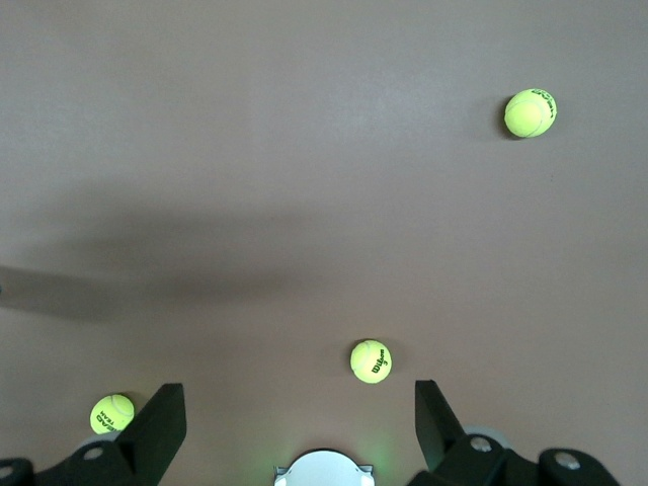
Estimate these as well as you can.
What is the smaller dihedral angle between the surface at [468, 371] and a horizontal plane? about 0°
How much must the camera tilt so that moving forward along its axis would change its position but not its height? about 76°
